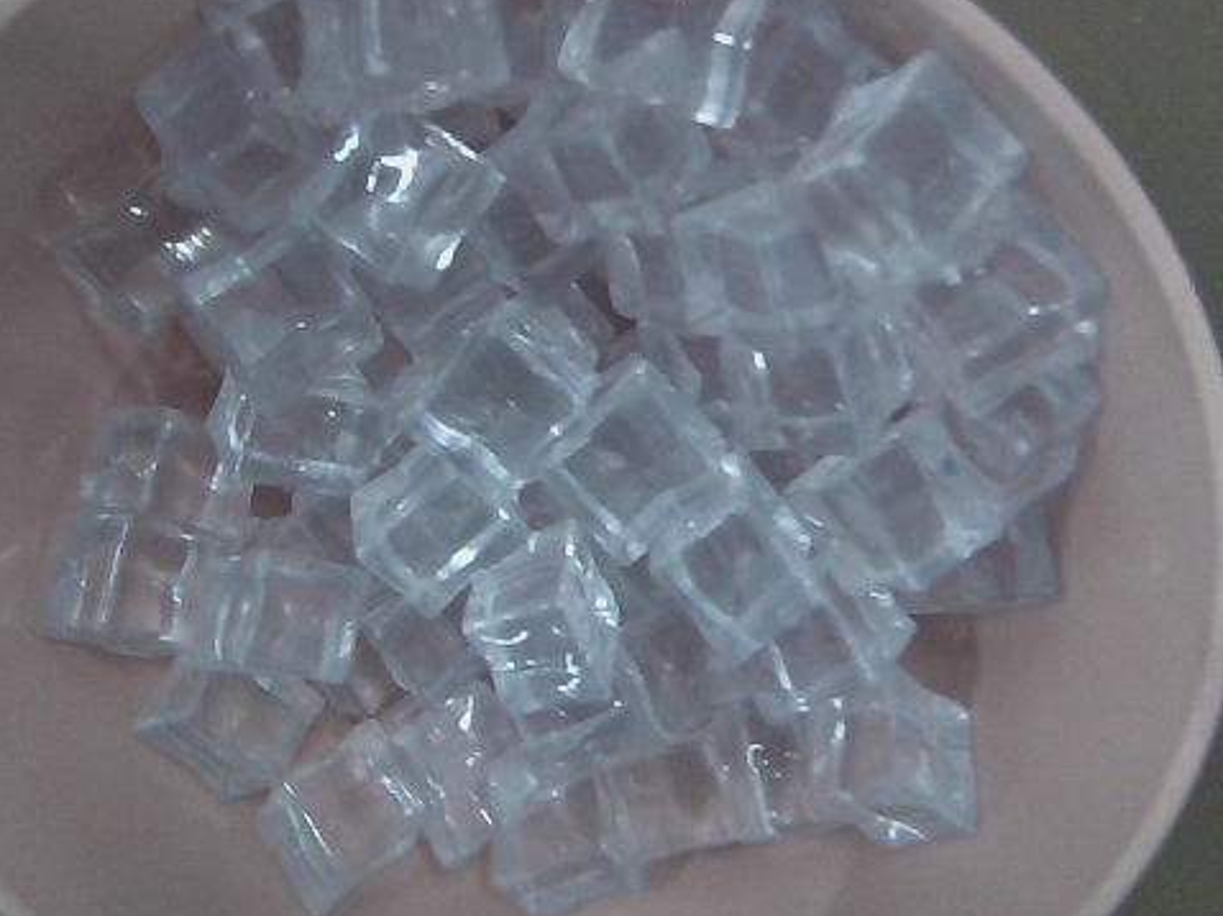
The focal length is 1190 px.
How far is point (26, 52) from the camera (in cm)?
15.7
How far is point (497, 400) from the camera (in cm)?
19.9
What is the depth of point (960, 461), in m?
0.187
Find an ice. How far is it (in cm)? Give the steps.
Pixel: (236, 727)
Endpoints: (168, 679), (290, 759)
Apparent size = √((290 − 168)² + (759 − 679)²) = 146 px
Physical size ≈ 2.7 cm
Depth = focal length × physical size ÷ apparent size = 1190 × 2.7 ÷ 146 = 22.0 cm
